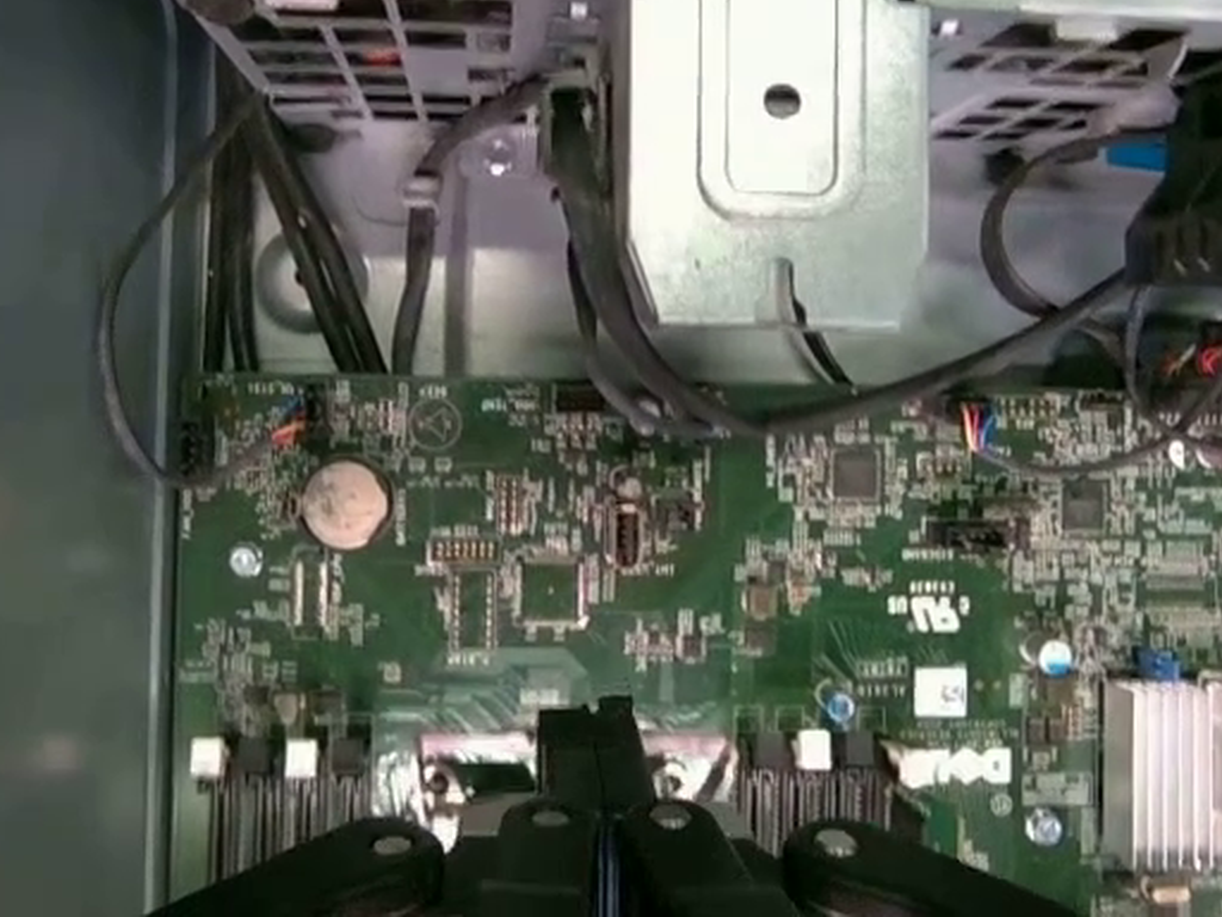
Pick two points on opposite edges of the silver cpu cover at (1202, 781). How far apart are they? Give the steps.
Actual size ~ 4.4 cm
Endpoints: (1202, 686), (1202, 870)
Size in the image = 870 - 686 = 184 px
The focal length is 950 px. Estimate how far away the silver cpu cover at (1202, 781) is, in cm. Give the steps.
Distance from the camera = focal length * actual size / size in the image = 950 * 4.4 / 184 = 22.7 cm
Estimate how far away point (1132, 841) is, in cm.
22.2
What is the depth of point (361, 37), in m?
0.175
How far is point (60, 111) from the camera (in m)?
0.165
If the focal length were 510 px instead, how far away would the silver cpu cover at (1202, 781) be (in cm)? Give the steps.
Distance from the camera = focal length * actual size / size in the image = 510 * 4.4 / 184 = 12.2 cm
